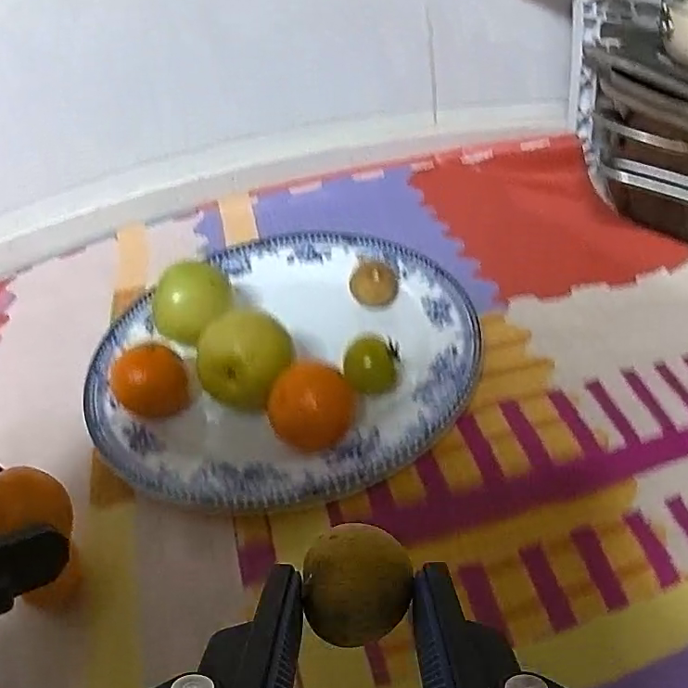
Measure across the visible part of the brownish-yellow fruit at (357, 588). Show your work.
True size ≈ 2.7 cm
Opposite edges: (354, 523), (361, 646)
Size in the image = sqrt((361 - 354)^2 + (646 - 523)^2) = 123 px
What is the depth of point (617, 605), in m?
0.199
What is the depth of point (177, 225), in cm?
42.4
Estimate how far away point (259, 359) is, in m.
0.259
